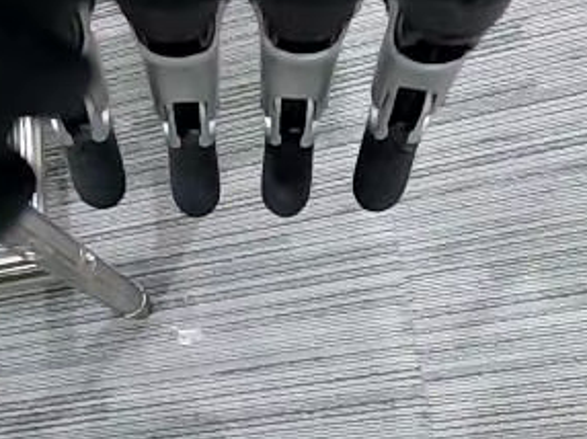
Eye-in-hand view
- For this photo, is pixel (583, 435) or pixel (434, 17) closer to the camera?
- Pixel (434, 17).
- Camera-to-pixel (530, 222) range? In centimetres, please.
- 64 cm.
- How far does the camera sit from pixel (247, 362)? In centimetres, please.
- 62 cm.
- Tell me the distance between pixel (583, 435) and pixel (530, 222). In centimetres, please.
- 20 cm.
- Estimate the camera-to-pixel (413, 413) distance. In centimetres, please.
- 59 cm.
